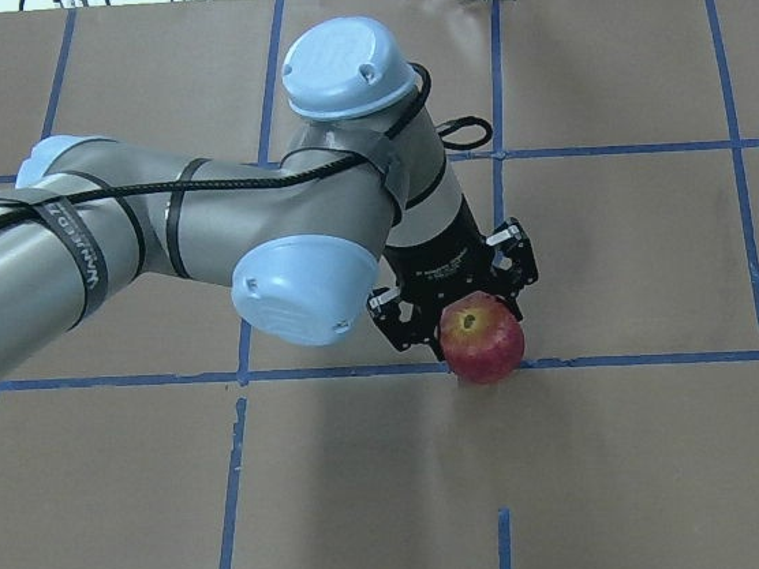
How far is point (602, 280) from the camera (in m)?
0.913
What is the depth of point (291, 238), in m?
0.531
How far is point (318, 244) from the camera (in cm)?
53.3
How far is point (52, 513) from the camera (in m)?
0.849
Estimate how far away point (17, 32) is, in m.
1.096
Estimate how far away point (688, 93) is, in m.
0.997
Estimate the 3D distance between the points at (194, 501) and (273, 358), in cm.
15.2
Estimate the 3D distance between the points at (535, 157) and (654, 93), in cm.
14.5
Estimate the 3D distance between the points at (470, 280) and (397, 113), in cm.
19.7
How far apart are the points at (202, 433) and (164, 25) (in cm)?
51.3
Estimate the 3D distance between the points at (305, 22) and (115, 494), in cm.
57.0
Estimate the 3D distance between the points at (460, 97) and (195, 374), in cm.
40.3
